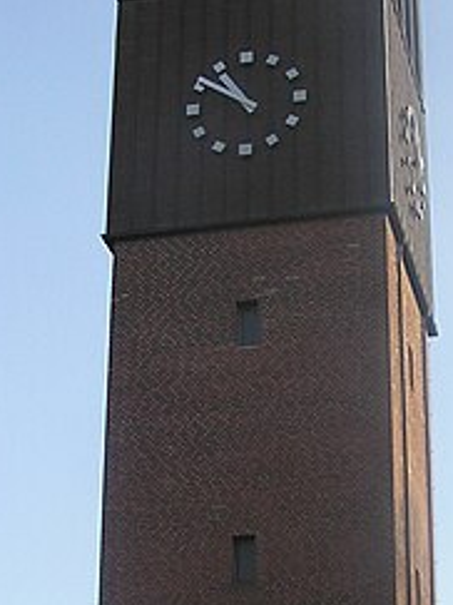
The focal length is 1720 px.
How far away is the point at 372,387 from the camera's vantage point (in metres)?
26.0

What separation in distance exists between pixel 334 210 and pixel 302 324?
1.95m

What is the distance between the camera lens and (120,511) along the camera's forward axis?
1032 inches

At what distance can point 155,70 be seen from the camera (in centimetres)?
2938

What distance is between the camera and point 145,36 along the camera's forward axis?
2981cm

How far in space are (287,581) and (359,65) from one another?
8.70m

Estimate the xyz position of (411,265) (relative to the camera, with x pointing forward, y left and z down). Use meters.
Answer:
(29.63, -3.19, -0.64)

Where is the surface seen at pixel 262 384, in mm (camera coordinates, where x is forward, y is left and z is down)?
(26425, -555, 1263)

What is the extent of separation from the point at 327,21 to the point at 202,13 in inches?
87.7

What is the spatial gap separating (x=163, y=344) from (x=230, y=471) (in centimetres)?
252

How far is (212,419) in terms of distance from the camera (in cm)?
2643

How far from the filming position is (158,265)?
27816 mm

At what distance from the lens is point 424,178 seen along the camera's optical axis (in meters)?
32.1

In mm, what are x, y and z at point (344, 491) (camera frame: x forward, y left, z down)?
(25345, -1752, 2800)

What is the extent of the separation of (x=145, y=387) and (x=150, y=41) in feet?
20.9

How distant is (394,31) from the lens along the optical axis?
2996cm

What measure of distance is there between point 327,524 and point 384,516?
33.5 inches

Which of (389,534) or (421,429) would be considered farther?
(421,429)

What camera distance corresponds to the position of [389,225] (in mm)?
27688
